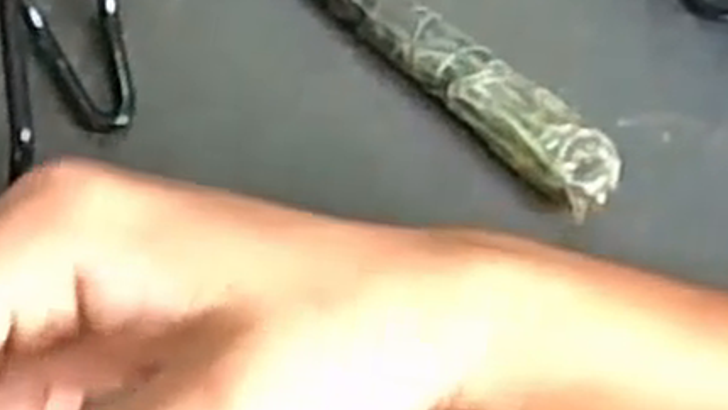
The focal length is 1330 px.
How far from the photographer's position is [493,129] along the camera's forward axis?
40.8 centimetres

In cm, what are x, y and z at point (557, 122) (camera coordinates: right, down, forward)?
(5.8, -2.5, 40.7)

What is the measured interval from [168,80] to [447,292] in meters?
0.171

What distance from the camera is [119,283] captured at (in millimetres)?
251

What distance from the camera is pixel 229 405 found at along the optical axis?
23.7 centimetres

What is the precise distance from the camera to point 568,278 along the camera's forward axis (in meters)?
0.294

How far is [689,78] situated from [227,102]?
147mm

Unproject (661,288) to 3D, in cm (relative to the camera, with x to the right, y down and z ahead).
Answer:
(6.6, 1.9, 30.5)

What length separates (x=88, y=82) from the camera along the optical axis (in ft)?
1.357

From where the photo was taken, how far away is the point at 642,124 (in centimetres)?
42.2

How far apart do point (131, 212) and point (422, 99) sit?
17.7cm

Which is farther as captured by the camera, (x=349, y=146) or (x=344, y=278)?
(x=349, y=146)

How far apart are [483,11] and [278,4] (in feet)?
0.218

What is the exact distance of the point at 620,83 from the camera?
42.8 centimetres

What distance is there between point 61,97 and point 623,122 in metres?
0.175

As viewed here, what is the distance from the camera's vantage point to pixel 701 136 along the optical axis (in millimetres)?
421

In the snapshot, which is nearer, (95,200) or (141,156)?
(95,200)

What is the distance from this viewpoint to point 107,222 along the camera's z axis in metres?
0.252

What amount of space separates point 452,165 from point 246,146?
0.209 ft

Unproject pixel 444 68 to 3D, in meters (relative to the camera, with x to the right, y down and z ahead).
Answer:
(0.025, -0.042, 0.411)

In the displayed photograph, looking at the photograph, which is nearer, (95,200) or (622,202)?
(95,200)
